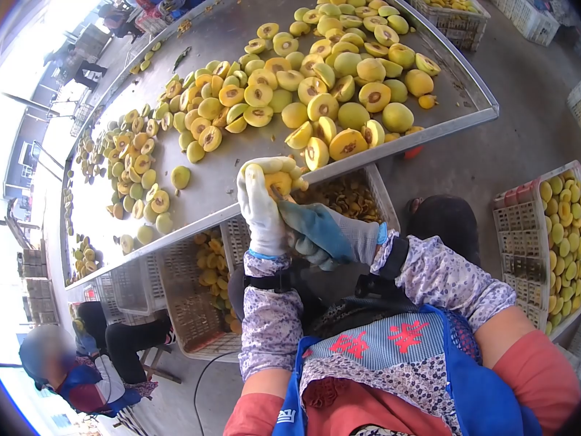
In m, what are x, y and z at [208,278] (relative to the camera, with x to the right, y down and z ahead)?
(-0.324, 0.240, 0.823)

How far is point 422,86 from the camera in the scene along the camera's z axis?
0.326 m

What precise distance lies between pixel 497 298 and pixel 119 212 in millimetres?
959

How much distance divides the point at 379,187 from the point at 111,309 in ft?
5.193

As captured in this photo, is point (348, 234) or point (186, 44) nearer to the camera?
point (348, 234)

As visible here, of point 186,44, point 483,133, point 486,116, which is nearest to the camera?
point 486,116

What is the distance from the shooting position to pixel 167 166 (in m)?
0.551

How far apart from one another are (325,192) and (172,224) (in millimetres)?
481

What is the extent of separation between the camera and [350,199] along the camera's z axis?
2.223ft

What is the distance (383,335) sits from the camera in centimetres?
23.2

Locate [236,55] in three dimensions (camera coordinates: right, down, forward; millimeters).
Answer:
(-171, -494, 537)

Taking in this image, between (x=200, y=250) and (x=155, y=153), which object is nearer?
(x=155, y=153)

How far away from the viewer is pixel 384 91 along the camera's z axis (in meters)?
0.343

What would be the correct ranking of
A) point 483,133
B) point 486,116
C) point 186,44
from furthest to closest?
point 186,44, point 483,133, point 486,116

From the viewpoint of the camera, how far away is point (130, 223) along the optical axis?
60.4 cm

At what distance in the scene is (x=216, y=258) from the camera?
84.2cm

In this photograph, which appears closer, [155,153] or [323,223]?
[323,223]

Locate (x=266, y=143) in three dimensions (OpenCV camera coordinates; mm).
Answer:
(-52, -161, 464)

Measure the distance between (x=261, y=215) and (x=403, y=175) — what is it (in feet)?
1.962

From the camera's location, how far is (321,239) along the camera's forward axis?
0.922ft

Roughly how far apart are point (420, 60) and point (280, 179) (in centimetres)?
37.9

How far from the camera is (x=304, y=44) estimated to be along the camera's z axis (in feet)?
1.484

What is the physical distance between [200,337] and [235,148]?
71.8 cm
